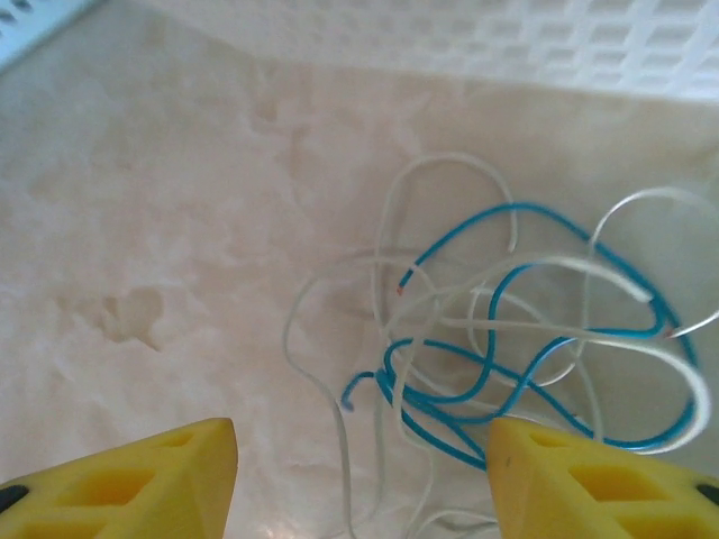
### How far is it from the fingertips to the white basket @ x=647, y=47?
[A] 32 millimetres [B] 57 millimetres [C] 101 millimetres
[C] 101 millimetres

